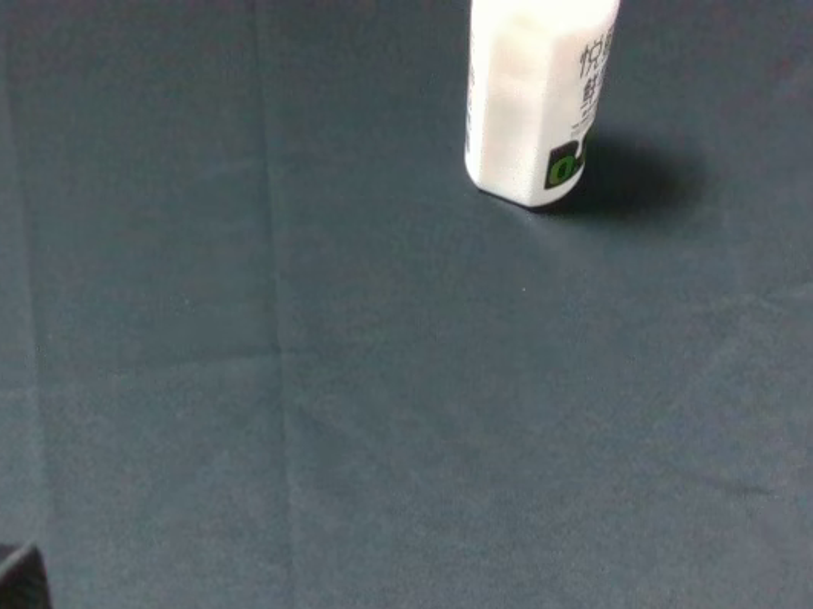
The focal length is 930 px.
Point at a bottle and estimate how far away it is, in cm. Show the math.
Location: (538, 52)
Edge pixels: (467, 99), (595, 104)
Apparent size = √((595 - 467)² + (104 - 99)²) = 128 px
Physical size ≈ 5.4 cm
Distance = focal length × physical size / apparent size = 930 × 5.4 / 128 = 39.2 cm
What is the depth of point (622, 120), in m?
0.461
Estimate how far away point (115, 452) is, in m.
0.377
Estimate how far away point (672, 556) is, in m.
0.355
